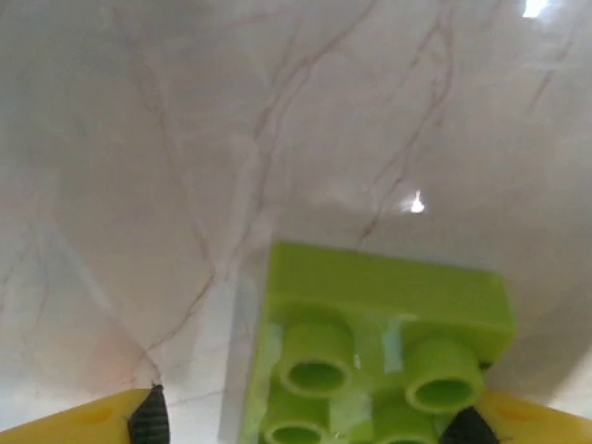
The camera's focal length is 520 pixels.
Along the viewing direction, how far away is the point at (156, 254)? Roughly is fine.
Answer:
7 centimetres.
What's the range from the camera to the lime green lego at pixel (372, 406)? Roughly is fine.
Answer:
8 centimetres.
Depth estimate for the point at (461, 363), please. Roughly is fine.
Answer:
6 centimetres.
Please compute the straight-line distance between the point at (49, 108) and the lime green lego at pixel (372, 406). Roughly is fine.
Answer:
6 centimetres.
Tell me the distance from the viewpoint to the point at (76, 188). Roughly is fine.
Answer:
6 centimetres.
